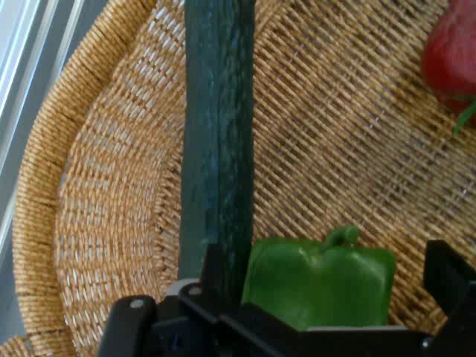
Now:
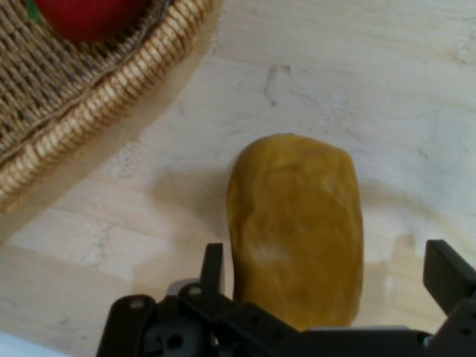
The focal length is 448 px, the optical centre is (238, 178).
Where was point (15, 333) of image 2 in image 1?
out of view
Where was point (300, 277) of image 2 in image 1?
out of view
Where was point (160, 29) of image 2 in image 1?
out of view
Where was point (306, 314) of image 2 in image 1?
out of view
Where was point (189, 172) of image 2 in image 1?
out of view
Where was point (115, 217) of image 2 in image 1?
out of view
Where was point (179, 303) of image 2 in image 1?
on the gripper
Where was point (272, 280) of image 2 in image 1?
out of view
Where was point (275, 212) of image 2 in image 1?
out of view
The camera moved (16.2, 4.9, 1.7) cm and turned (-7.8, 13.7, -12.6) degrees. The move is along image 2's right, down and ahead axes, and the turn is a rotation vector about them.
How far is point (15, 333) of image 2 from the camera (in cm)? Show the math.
In image 1: out of view, so can't triangulate
Depth by eye ≈ 22.5 cm
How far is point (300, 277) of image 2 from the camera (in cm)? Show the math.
In image 1: out of view, so can't triangulate
Depth by eye ≈ 16.9 cm
